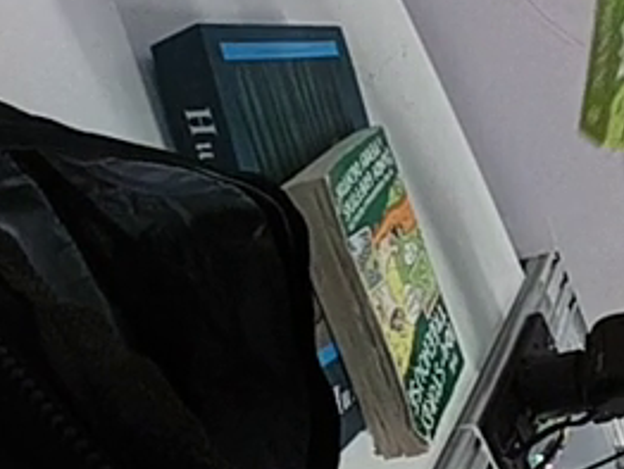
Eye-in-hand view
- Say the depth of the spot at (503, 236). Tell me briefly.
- Relative to the camera, the spot at (503, 236) sits at a depth of 857 millimetres.
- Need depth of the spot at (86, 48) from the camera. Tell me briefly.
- The spot at (86, 48) appears at a camera distance of 449 millimetres.
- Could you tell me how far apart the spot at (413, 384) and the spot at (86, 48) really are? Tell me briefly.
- distance from the spot at (413, 384) to the spot at (86, 48) is roughly 304 millimetres
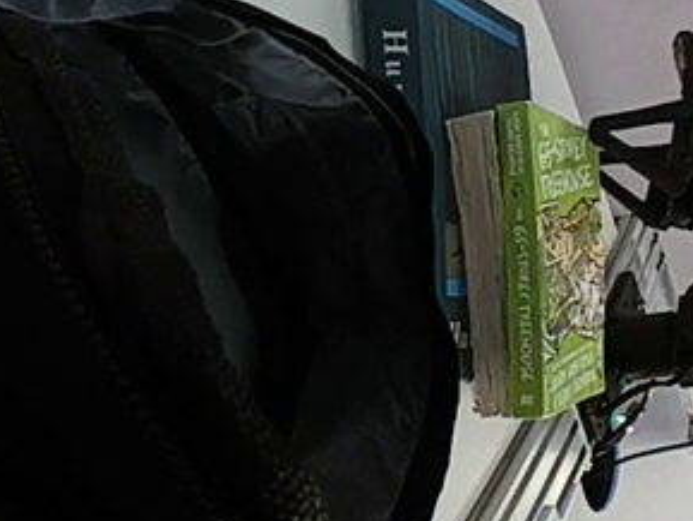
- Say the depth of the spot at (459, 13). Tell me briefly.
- Relative to the camera, the spot at (459, 13) sits at a depth of 555 millimetres.
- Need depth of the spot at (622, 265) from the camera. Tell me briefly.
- The spot at (622, 265) appears at a camera distance of 844 millimetres.
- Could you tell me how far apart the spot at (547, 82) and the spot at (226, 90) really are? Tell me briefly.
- distance from the spot at (547, 82) to the spot at (226, 90) is roughly 511 millimetres
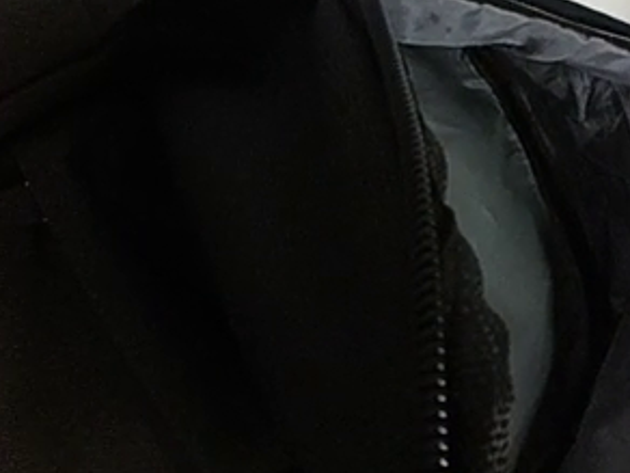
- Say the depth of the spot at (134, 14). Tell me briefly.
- Relative to the camera, the spot at (134, 14) sits at a depth of 226 millimetres.
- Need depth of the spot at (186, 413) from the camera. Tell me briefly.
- The spot at (186, 413) appears at a camera distance of 238 millimetres.
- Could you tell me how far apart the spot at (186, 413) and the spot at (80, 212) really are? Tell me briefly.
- distance from the spot at (186, 413) to the spot at (80, 212) is roughly 74 millimetres
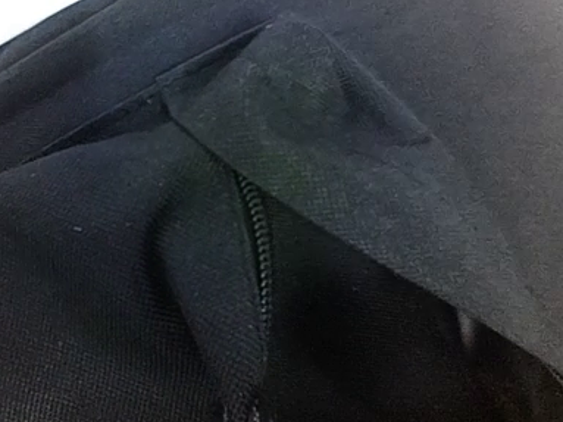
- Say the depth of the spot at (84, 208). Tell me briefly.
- Relative to the camera, the spot at (84, 208) sits at a depth of 112 millimetres.
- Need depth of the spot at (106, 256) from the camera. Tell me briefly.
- The spot at (106, 256) appears at a camera distance of 110 millimetres.
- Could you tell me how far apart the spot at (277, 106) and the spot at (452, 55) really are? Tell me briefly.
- distance from the spot at (277, 106) to the spot at (452, 55) is roughly 83 millimetres
